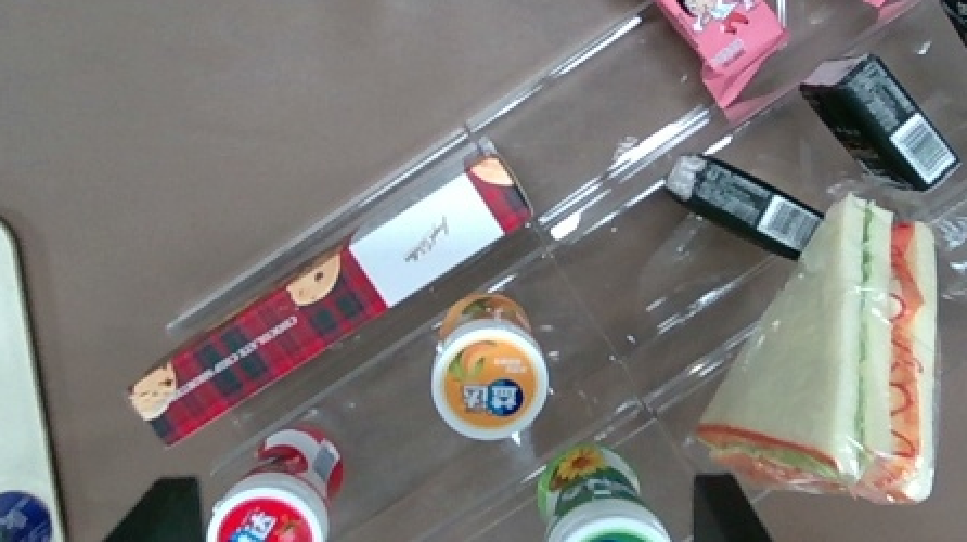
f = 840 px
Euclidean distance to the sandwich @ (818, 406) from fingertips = 0.220 m
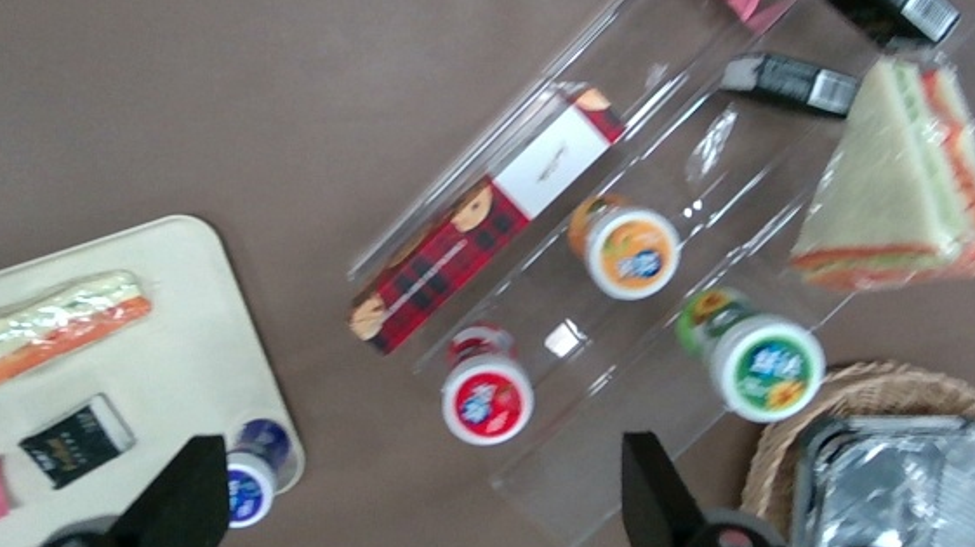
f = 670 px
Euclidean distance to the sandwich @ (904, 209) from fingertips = 0.306 m
